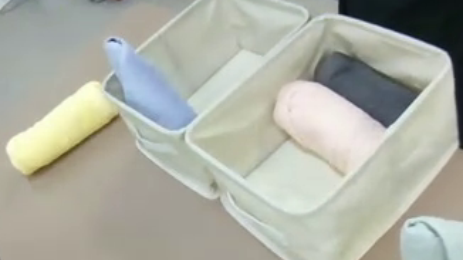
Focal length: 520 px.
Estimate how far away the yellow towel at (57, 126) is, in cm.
97.7
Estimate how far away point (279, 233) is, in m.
0.573
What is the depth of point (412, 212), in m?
0.593
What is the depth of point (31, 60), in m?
3.179
